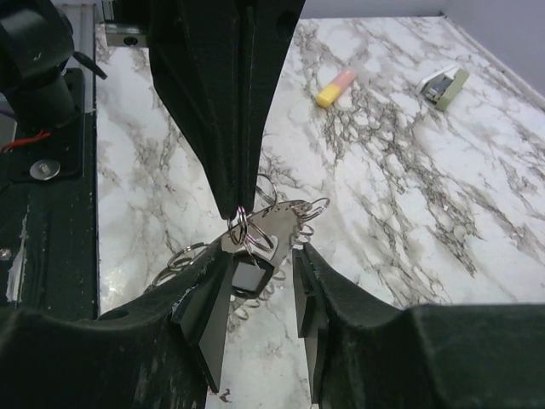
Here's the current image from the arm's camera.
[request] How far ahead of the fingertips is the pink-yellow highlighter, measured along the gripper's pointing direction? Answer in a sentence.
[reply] Along the gripper's pointing direction, the pink-yellow highlighter lies ahead of the fingertips by 39.3 cm.
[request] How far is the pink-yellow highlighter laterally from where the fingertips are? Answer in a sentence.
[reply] For the fingers to line up with the pink-yellow highlighter, the hand should shift 11.0 cm to the right.
